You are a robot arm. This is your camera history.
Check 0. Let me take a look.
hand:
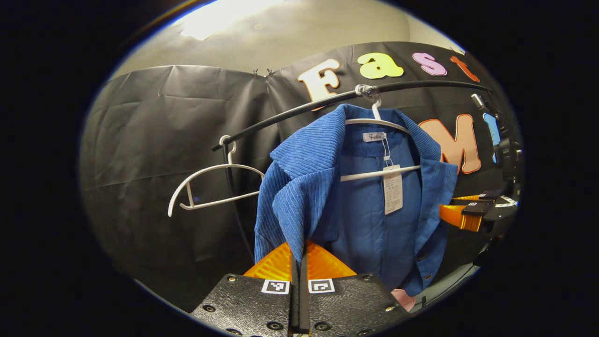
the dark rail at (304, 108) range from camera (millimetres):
259
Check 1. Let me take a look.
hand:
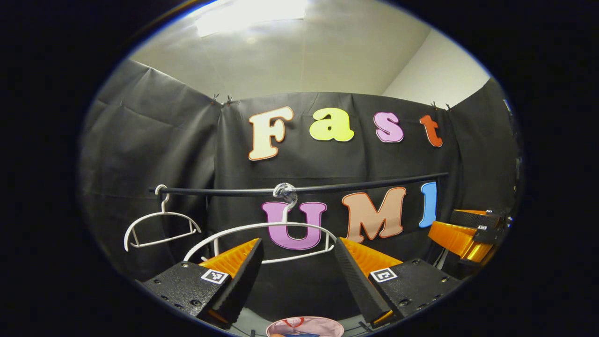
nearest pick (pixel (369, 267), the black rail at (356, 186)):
pixel (369, 267)
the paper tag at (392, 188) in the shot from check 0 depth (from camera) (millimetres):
205
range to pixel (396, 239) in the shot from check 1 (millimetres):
514
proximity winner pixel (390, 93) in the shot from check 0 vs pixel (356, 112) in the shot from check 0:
pixel (356, 112) in the shot from check 0
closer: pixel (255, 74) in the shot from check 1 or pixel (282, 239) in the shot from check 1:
pixel (282, 239) in the shot from check 1
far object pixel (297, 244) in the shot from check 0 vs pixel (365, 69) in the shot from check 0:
pixel (365, 69) in the shot from check 0
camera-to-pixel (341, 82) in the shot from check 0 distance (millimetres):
591
